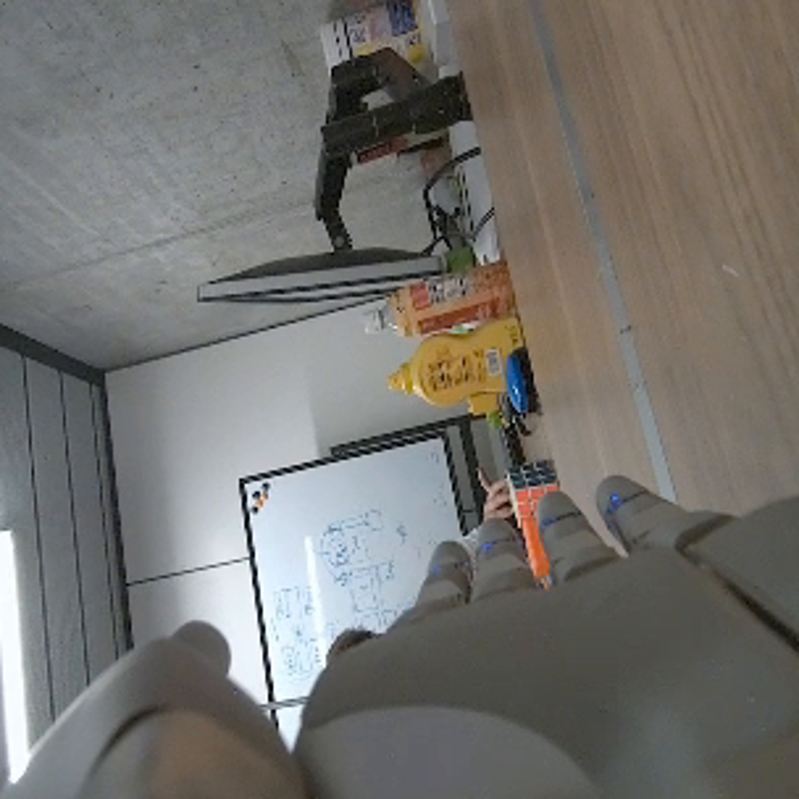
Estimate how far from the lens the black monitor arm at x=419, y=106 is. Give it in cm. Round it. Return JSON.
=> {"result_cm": 67}
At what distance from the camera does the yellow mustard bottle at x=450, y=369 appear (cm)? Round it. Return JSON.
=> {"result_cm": 78}
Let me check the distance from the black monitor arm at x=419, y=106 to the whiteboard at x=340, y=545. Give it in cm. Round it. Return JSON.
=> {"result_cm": 150}
